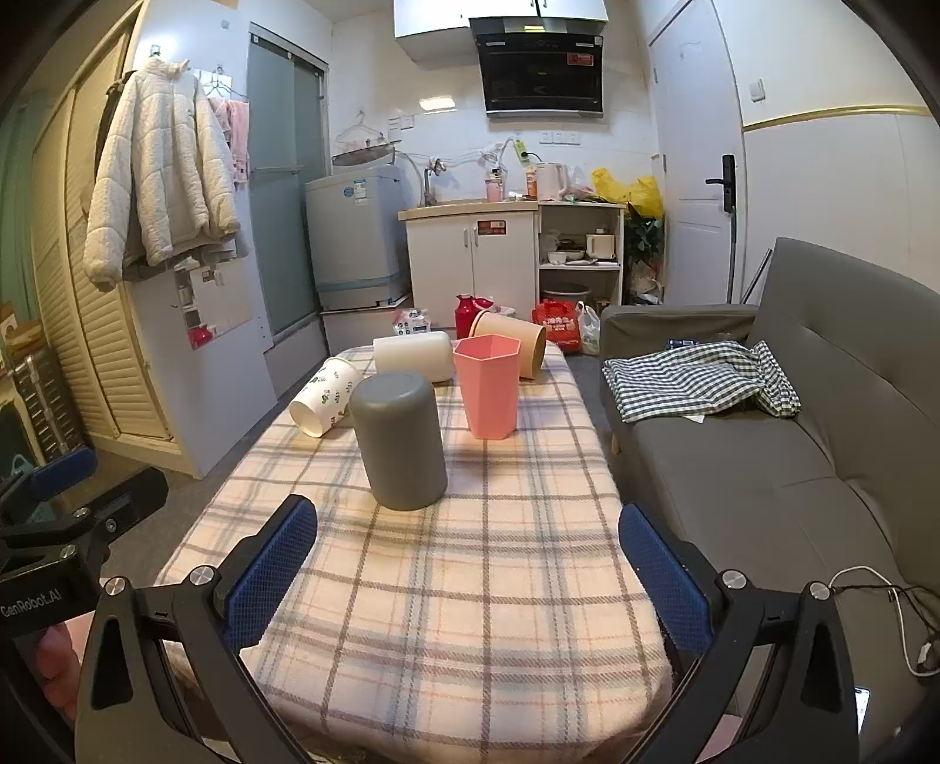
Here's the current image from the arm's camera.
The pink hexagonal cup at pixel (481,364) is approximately 57 millimeters in width.
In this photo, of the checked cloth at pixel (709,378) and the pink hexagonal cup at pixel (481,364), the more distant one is the checked cloth.
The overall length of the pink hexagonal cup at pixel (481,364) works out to 110 millimeters.
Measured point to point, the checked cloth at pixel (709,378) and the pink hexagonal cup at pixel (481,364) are 730 millimeters apart.
